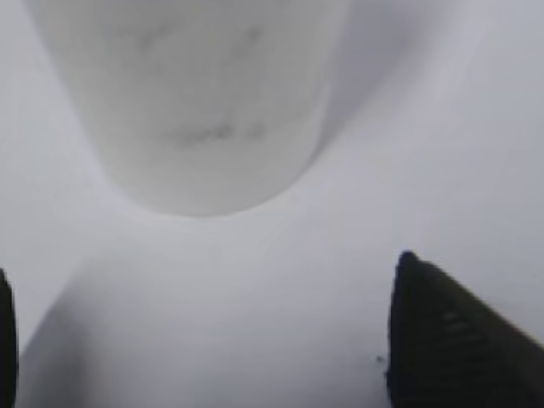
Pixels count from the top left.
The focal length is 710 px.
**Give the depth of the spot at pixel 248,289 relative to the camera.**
143 mm.

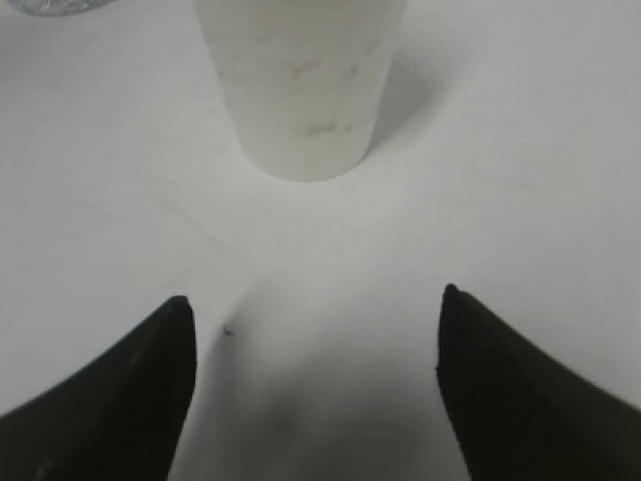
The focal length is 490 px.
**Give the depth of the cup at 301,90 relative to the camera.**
141 mm.

